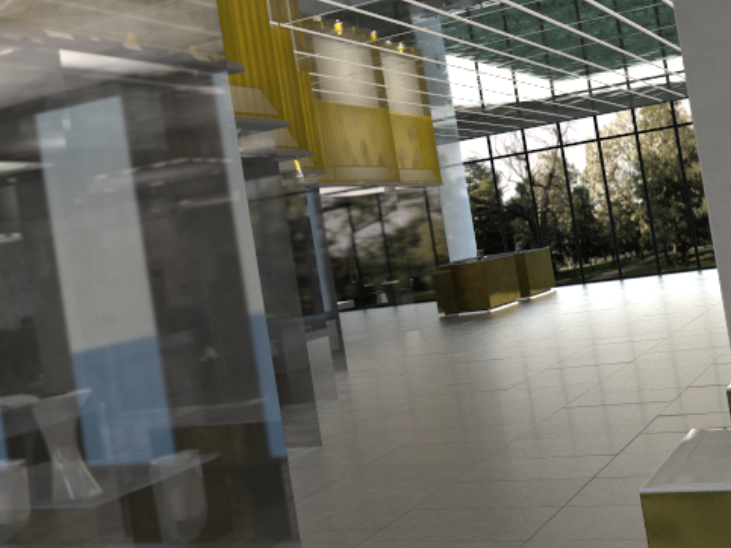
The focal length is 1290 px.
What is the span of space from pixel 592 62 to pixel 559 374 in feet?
47.0

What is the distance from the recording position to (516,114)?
4493 centimetres

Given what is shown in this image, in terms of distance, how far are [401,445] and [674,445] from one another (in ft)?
9.75

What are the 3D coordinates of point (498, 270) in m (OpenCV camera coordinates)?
(3.74, -0.12, 42.68)

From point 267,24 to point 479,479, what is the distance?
6174 mm

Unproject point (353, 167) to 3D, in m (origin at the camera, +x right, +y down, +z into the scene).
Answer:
(-0.35, -2.58, 32.83)

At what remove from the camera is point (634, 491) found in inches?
461

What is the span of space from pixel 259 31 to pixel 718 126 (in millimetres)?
6034

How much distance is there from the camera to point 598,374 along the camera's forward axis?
68.0 feet

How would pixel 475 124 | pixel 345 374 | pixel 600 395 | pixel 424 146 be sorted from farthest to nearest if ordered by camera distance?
pixel 475 124 → pixel 424 146 → pixel 345 374 → pixel 600 395

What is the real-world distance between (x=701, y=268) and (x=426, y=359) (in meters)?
25.3

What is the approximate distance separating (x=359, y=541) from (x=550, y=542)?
141 centimetres

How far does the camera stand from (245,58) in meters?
15.3

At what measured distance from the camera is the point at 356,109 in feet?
110

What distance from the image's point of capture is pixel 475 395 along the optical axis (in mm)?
19702

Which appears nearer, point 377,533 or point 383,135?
point 377,533

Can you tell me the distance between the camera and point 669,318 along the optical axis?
97.9 ft

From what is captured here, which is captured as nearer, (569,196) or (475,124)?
(475,124)

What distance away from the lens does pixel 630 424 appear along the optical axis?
15.4 metres

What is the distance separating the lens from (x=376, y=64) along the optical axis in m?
27.2

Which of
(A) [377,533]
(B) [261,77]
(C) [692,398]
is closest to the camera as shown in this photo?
(A) [377,533]

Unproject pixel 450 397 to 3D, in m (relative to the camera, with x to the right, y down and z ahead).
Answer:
(1.09, 1.76, 19.86)

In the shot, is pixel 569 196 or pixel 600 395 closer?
pixel 600 395
